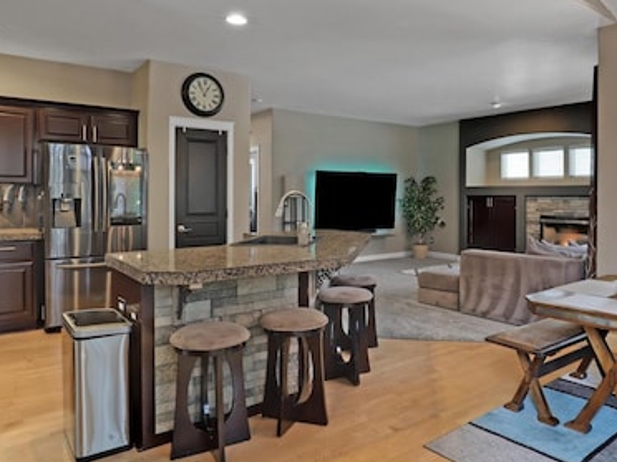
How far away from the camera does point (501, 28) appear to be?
4151 millimetres

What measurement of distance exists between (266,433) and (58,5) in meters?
3.41

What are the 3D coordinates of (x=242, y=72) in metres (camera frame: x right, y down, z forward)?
(-0.74, -1.87, 5.93)

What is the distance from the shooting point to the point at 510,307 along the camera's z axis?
5.04 metres

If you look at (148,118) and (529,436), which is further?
(148,118)

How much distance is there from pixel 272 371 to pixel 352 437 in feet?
1.91

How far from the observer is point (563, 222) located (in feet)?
26.8

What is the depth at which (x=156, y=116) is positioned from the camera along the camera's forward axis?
18.0 ft

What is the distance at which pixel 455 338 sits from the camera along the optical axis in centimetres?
451

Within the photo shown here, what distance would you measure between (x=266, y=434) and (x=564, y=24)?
152 inches

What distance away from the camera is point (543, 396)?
290 centimetres

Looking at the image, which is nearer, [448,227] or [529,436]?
[529,436]

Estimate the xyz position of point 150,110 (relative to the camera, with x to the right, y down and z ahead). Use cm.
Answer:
(-162, -128, 545)

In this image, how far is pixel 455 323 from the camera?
499cm

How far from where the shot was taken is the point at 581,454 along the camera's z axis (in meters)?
2.50

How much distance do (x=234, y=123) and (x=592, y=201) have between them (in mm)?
3912

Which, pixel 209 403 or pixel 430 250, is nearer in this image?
pixel 209 403

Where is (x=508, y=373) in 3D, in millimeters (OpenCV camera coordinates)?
(1449, 1024, 3609)

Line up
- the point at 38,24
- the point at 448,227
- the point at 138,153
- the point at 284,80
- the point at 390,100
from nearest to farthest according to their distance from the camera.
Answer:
the point at 38,24 → the point at 138,153 → the point at 284,80 → the point at 390,100 → the point at 448,227

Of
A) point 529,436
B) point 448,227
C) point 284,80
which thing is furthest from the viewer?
point 448,227

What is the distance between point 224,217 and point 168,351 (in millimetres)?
3182

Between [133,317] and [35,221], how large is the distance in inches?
132

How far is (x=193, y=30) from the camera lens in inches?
176
